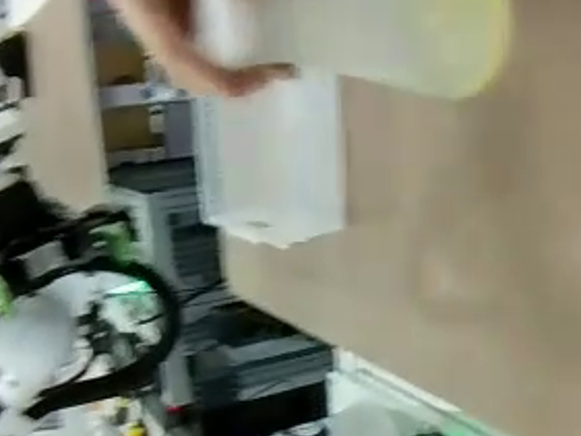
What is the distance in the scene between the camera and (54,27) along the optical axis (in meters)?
1.847

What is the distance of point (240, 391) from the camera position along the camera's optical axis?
85.30 inches

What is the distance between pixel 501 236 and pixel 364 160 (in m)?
0.191

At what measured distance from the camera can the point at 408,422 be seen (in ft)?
3.120

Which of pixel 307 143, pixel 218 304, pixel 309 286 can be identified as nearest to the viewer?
pixel 307 143

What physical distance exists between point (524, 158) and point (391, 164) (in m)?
0.170

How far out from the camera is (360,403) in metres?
1.006

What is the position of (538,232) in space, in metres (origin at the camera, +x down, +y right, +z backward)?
(0.008, 0.183, -0.535)

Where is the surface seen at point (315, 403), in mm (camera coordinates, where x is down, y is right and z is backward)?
(696, 96, -2759)

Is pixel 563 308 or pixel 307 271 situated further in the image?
pixel 307 271

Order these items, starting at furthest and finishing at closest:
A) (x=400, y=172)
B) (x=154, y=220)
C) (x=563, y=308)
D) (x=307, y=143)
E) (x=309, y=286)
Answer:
1. (x=154, y=220)
2. (x=309, y=286)
3. (x=307, y=143)
4. (x=400, y=172)
5. (x=563, y=308)

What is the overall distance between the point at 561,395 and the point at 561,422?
21 mm

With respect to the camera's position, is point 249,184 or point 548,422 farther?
point 249,184

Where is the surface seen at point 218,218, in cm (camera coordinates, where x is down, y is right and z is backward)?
(-0.1, -8.4, -87.6)

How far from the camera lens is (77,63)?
1692 mm

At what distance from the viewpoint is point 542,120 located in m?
0.517

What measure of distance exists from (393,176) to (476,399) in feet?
0.704

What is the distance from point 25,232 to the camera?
583 millimetres

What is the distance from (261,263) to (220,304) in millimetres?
1369

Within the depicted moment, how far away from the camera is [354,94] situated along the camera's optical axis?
72.2 centimetres

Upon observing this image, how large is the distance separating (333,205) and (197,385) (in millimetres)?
1459

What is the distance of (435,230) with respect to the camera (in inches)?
25.39

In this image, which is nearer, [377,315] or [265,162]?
[377,315]
